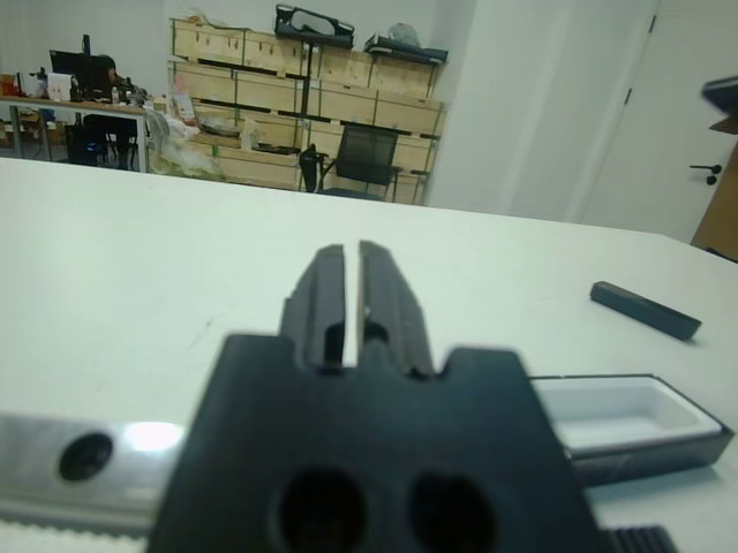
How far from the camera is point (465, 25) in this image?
2252 millimetres

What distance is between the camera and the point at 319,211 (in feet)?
1.794

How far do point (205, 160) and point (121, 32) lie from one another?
1586 millimetres

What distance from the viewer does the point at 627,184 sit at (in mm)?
2310

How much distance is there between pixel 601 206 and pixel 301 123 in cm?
230.2

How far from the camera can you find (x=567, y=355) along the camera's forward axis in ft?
0.825

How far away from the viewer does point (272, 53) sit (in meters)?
2.411

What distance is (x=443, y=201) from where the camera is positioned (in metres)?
2.621

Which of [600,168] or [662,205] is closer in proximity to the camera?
[662,205]

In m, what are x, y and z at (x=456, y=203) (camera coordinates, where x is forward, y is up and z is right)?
(2.627, 0.580, 0.828)

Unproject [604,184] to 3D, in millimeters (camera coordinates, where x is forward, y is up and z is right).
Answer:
(2473, 683, 1870)

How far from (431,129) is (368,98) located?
1.736 ft

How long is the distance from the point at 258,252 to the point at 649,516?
334 millimetres

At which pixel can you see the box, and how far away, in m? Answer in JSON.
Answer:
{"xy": [679, 431], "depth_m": 0.163}

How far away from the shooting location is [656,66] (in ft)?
6.985

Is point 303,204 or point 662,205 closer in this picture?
point 303,204

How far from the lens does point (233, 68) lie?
7.955ft

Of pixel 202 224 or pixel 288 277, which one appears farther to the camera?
pixel 202 224
